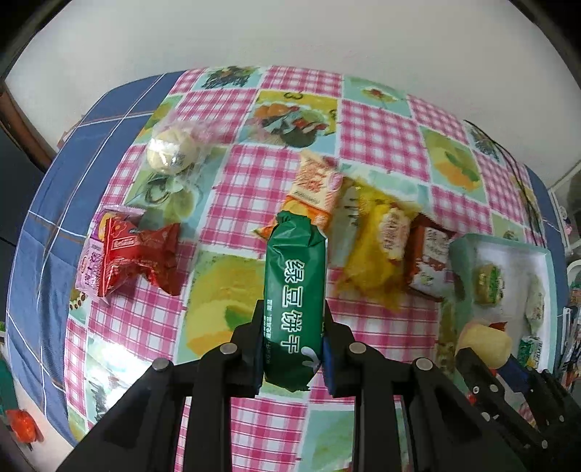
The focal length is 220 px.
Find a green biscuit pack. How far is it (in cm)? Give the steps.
Pixel: (297, 244)
Endpoints: (264, 300), (324, 302)
Apparent size = sqrt((324 - 264)^2 + (302 - 300)^2) = 60 px
Real size ≈ 2.4 cm
Depth = focal length * real size / apparent size = 220 * 2.4 / 60 = 8.8 cm
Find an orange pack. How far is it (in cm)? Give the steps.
Pixel: (313, 194)
Endpoints: (293, 182), (337, 197)
Apparent size = sqrt((337 - 293)^2 + (197 - 182)^2) = 46 px
Real size ≈ 3.9 cm
Depth = focal length * real size / apparent size = 220 * 3.9 / 46 = 18.7 cm
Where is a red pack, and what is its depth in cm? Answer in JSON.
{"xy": [134, 251], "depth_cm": 14.4}
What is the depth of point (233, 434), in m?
0.140
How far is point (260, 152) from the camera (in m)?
0.232
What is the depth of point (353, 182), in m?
0.191
